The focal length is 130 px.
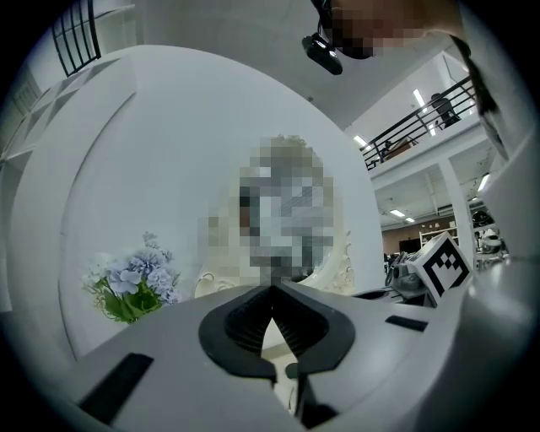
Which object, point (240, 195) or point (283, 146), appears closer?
point (240, 195)

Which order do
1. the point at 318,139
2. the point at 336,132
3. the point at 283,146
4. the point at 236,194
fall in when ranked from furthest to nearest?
the point at 336,132 → the point at 318,139 → the point at 283,146 → the point at 236,194

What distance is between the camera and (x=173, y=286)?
17.6 centimetres

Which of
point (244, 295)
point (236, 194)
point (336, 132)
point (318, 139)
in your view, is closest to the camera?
point (244, 295)

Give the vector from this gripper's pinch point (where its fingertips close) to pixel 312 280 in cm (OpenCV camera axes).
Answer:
(15.7, 19.0, 33.8)

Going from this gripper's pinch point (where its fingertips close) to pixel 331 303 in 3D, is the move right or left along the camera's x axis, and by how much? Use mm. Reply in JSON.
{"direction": "right", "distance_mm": 29}

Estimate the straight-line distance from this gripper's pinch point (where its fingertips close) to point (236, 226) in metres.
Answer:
0.297

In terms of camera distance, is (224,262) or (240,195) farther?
(240,195)

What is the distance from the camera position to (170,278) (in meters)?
0.179

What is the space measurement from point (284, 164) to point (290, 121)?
332 mm

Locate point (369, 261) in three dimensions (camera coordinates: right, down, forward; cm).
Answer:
(61.9, 27.8, 65.2)

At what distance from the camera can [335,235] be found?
553 millimetres

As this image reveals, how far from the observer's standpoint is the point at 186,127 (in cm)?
41.2

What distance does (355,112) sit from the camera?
2.849m

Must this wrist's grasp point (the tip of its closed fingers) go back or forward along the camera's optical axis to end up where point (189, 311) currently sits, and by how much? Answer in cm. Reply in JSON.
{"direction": "back", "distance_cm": 5.6}

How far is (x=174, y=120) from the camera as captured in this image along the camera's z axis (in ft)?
1.305

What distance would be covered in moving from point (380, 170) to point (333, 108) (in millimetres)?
2541

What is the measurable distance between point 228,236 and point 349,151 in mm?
1155

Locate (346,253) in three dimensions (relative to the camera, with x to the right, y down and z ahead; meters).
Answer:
(0.360, 0.170, 0.535)

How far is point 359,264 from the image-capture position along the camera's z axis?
591 mm

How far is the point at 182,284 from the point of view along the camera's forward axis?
11.85 inches

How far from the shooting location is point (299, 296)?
0.250 ft

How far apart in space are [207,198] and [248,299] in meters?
0.383

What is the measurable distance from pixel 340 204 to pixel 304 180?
0.222 m

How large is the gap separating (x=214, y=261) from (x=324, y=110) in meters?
4.919

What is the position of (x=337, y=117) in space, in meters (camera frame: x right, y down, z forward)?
(2.228, -3.282, 3.237)
